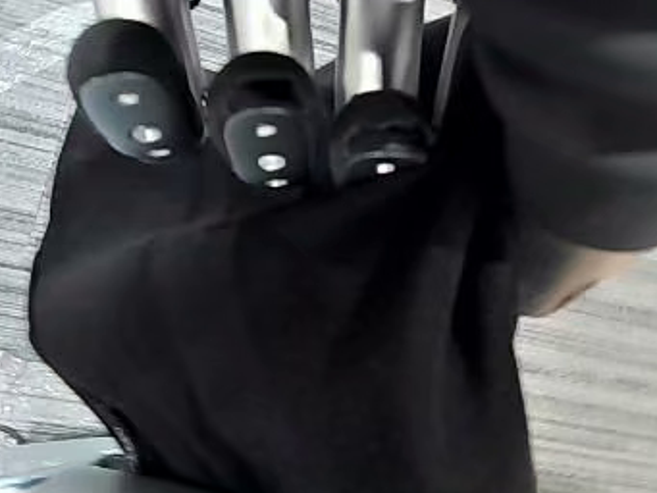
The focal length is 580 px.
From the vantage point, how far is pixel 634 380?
2.587ft

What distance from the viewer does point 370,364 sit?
4.23 inches

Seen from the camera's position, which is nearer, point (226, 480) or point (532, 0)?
point (532, 0)

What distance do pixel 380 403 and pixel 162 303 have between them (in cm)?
4.7

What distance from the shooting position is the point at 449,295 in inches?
4.22

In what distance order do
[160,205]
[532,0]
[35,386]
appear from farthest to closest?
[35,386]
[160,205]
[532,0]

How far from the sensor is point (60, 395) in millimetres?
548

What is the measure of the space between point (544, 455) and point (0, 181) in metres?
0.688

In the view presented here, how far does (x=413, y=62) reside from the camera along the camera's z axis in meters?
0.104

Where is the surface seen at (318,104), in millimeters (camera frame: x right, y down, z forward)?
(-2, -24, 101)

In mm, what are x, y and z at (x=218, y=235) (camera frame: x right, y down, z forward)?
(-22, -2, 117)

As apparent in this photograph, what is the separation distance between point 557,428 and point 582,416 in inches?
1.59

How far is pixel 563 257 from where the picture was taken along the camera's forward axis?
103mm

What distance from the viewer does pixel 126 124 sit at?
0.321ft

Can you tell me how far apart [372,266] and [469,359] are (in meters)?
0.024

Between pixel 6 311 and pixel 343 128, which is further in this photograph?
pixel 6 311

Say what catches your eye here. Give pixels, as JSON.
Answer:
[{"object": "fabric", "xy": [297, 343]}]

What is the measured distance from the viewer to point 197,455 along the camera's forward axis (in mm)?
115
